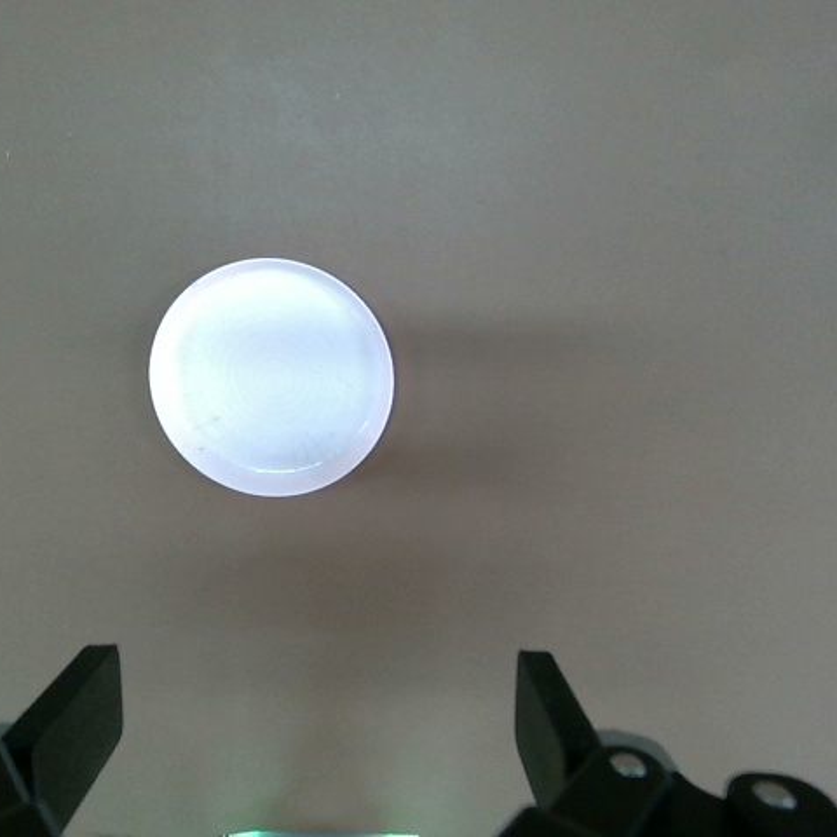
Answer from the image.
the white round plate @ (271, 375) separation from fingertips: 15 inches
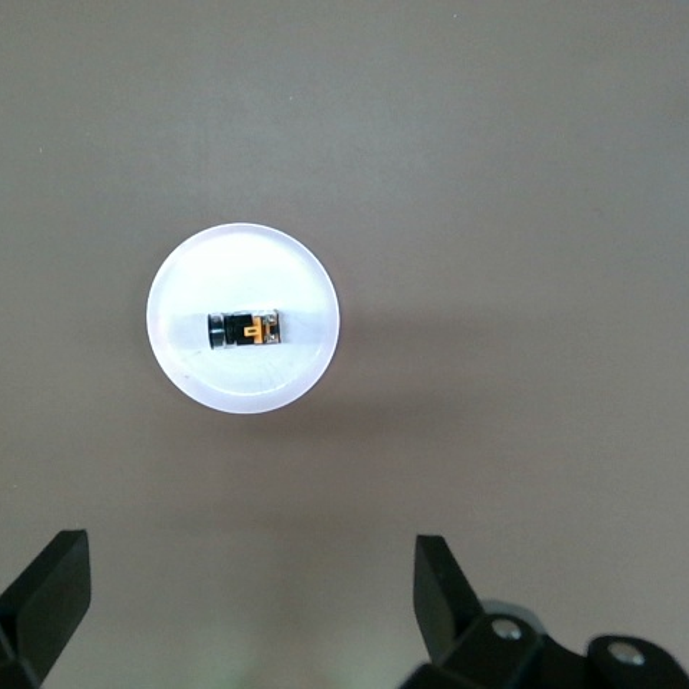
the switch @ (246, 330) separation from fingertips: 14 inches
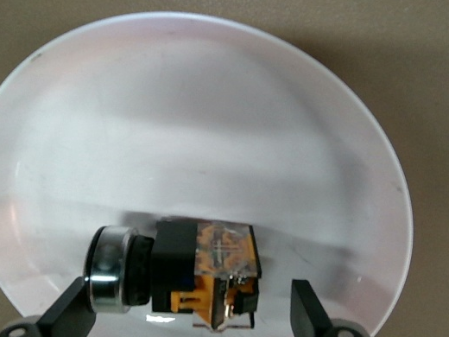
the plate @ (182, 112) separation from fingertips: 3 inches
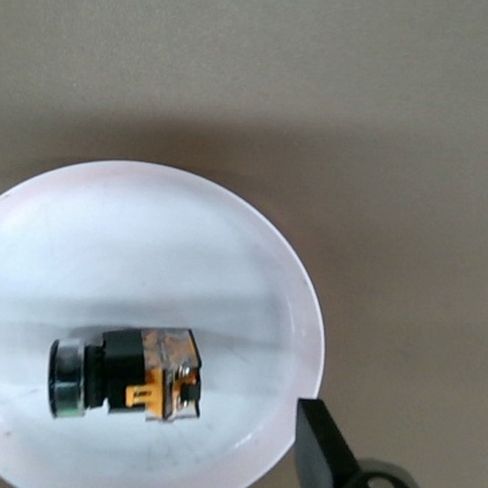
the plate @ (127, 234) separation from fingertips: 4 inches
